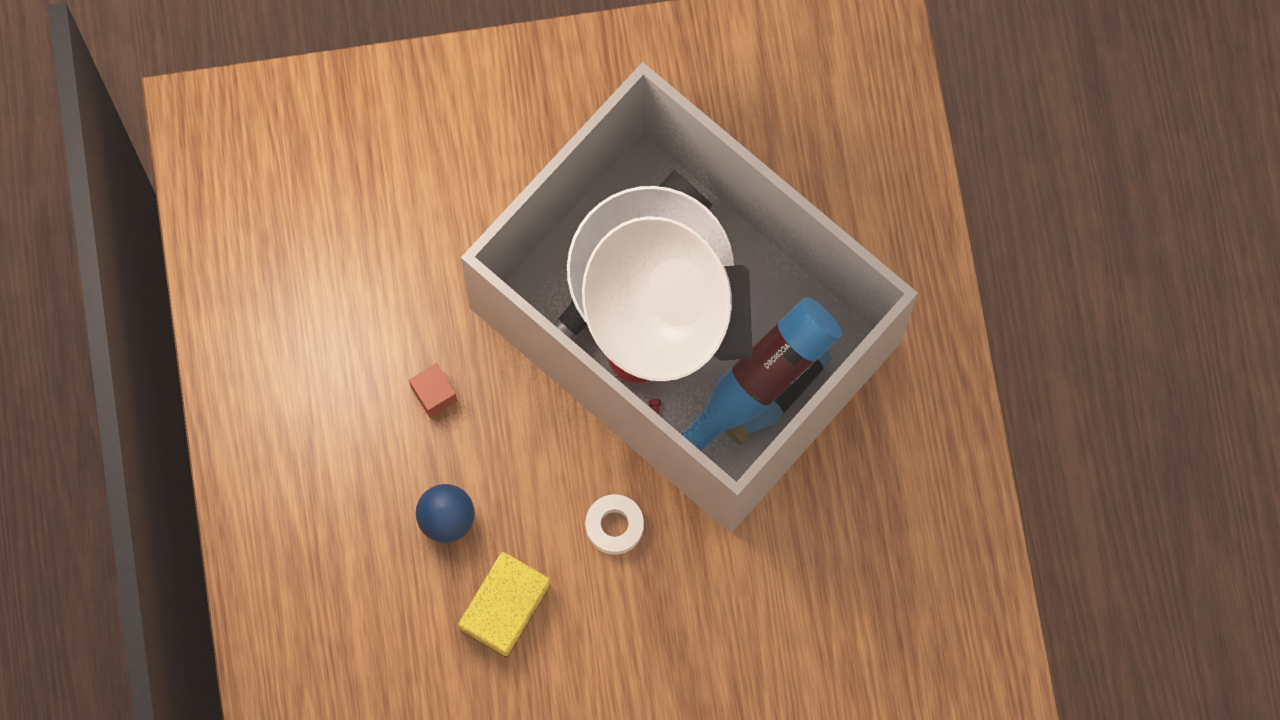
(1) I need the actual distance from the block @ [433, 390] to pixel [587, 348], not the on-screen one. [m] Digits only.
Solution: 0.19
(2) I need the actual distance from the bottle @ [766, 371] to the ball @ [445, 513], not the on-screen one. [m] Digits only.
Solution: 0.39
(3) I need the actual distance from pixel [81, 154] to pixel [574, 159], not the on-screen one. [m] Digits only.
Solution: 0.54
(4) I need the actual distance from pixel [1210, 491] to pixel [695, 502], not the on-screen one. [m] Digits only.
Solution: 1.09
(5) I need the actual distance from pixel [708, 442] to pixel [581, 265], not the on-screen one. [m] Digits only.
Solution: 0.25
